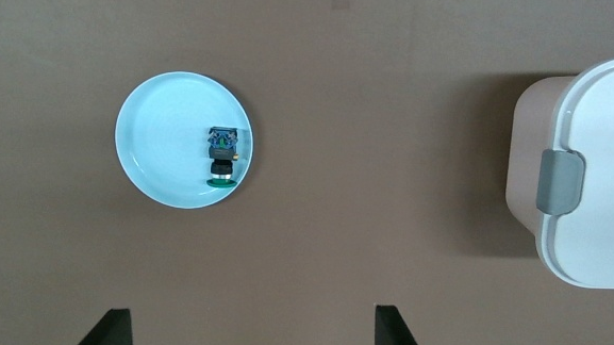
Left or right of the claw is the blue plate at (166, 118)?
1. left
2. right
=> 1.
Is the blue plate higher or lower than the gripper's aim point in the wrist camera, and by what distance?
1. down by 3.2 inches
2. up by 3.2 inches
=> 2.
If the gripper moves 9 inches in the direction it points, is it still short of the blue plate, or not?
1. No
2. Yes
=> 2.
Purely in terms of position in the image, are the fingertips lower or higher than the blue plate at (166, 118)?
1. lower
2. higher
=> 1.
